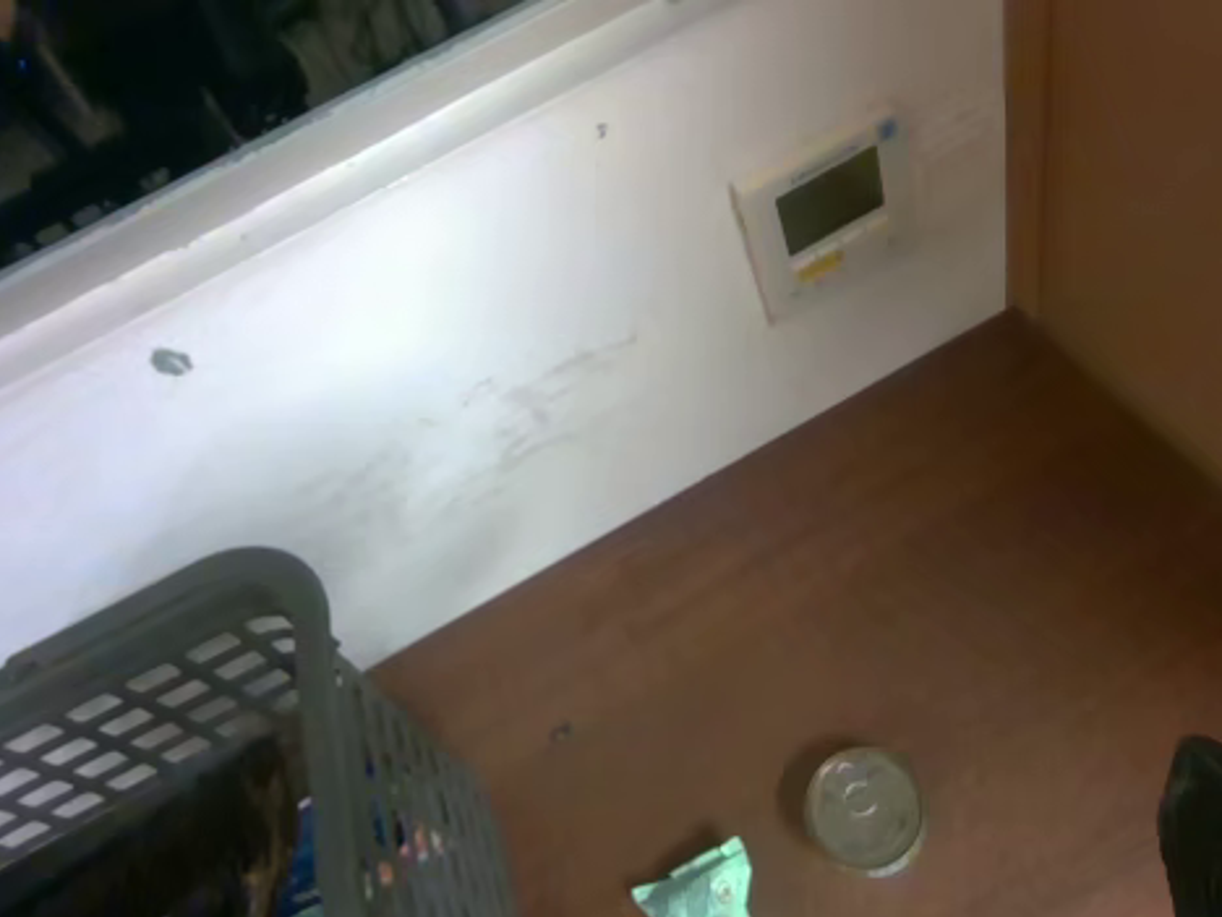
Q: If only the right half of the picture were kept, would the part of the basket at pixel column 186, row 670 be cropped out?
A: yes
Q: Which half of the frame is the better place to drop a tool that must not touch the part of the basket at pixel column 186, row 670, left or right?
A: right
